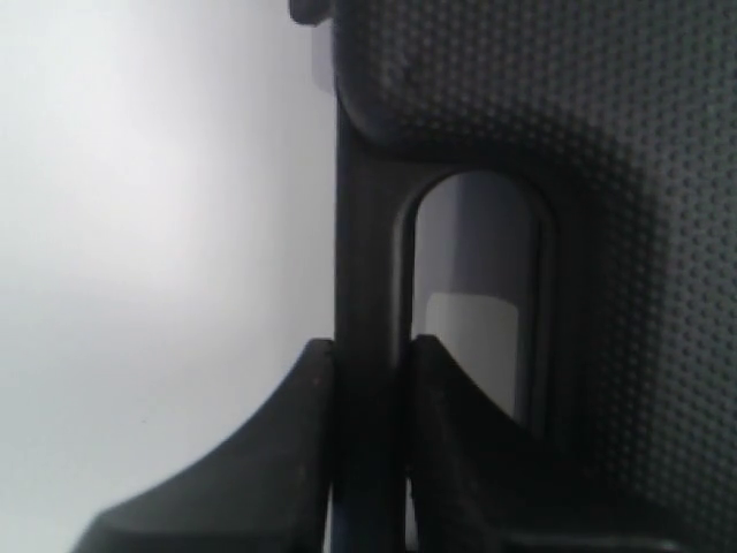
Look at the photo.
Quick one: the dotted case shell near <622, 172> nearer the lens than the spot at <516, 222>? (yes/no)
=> Yes
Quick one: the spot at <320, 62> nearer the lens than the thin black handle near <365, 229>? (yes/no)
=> No
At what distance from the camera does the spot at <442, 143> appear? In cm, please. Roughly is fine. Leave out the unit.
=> 9
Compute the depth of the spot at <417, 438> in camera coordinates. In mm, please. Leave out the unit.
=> 95
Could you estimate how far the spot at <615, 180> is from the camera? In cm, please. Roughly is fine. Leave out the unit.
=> 9
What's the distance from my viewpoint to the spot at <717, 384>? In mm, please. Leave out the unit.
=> 86
